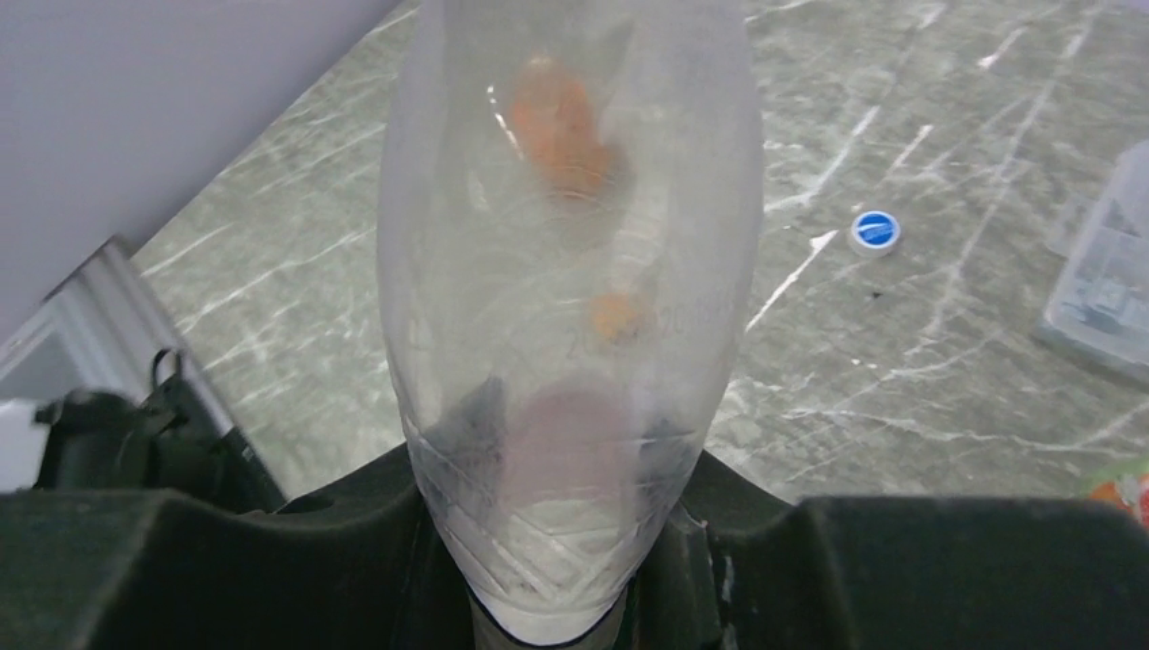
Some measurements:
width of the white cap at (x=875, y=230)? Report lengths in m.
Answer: Approximately 0.033 meters
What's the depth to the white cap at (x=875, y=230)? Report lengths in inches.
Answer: Approximately 16.0 inches
